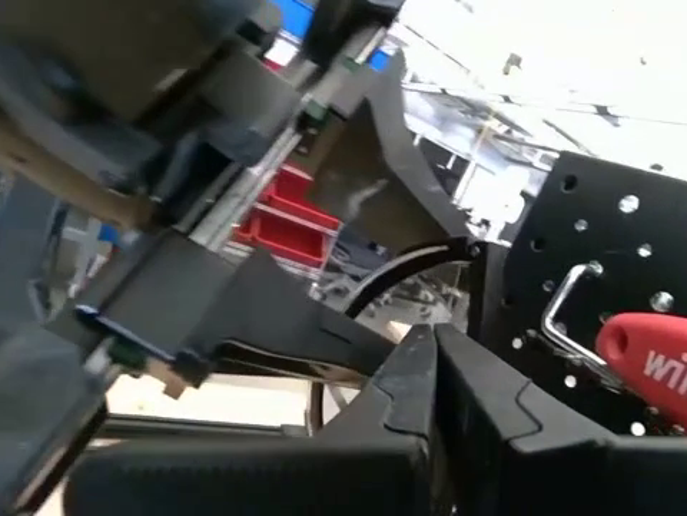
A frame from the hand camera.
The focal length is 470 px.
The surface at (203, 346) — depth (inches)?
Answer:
4.0 inches
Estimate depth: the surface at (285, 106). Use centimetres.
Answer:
12.2 centimetres
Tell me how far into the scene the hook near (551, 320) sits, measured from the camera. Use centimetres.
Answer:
15.8 centimetres
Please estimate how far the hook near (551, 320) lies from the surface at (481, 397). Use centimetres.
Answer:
10.5 centimetres
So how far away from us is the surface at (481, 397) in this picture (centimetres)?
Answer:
6.7 centimetres
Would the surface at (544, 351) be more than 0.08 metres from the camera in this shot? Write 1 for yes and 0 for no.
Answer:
1
